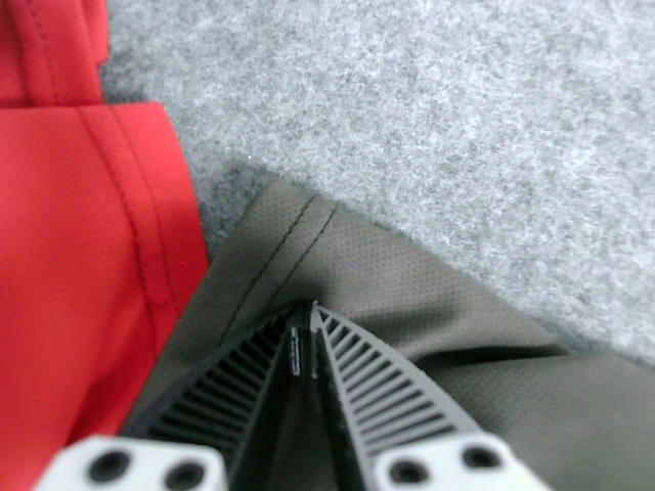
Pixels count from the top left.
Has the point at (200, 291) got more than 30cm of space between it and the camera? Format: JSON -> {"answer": false}
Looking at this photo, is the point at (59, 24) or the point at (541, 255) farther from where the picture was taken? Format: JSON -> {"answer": "point at (541, 255)"}
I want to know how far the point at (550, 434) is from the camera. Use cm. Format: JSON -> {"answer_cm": 13.7}
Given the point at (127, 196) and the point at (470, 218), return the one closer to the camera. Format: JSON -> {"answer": "point at (127, 196)"}
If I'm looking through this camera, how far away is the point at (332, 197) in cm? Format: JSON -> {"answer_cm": 14.7}
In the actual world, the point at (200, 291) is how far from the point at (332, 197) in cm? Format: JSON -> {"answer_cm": 4.9}
